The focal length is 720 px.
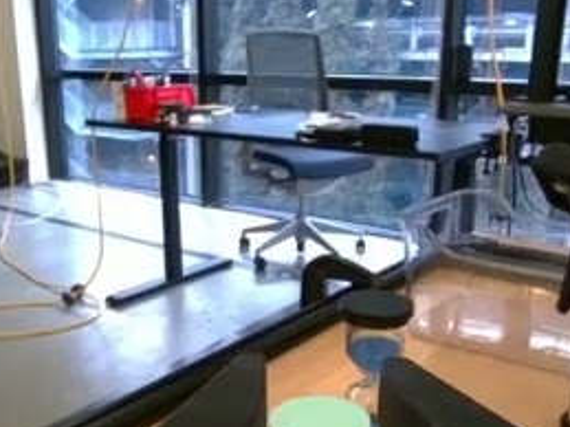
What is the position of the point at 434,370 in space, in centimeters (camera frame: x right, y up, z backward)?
(11.9, -12.7, -56.9)

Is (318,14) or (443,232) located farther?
(318,14)

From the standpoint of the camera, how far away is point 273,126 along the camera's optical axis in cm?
259.7

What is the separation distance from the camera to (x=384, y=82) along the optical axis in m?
3.81

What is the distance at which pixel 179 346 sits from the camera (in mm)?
2641

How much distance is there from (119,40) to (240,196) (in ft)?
4.43

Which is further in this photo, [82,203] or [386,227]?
[82,203]

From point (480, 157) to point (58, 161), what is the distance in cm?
348.5

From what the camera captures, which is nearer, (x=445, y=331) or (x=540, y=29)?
(x=445, y=331)

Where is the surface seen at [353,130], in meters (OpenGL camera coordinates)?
(0.209, 0.254, -2.261)

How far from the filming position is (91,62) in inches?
188.87

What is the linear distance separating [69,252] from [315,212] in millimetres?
1340

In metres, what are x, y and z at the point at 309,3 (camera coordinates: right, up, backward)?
(0.124, 1.131, -3.949)

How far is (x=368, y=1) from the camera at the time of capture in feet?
12.38

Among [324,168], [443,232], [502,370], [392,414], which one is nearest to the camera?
[392,414]

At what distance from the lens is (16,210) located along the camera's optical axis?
14.793 feet

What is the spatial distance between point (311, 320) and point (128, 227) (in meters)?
3.55

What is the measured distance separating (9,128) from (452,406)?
540.1 centimetres

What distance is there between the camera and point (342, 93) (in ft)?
12.94

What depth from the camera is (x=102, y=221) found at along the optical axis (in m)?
4.21

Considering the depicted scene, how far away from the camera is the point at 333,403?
12.62 inches

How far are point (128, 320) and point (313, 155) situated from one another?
3.725ft

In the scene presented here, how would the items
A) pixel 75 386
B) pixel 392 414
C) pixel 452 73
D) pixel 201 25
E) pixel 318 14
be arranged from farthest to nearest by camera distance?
pixel 201 25, pixel 318 14, pixel 452 73, pixel 75 386, pixel 392 414
